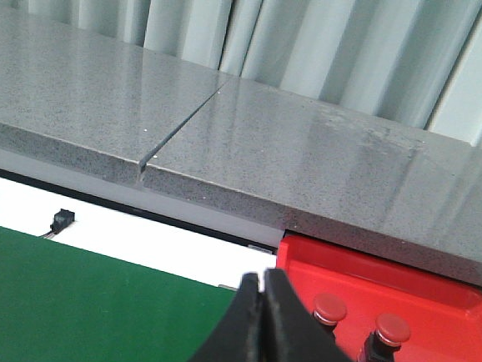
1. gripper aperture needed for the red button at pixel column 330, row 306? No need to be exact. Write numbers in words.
Four centimetres
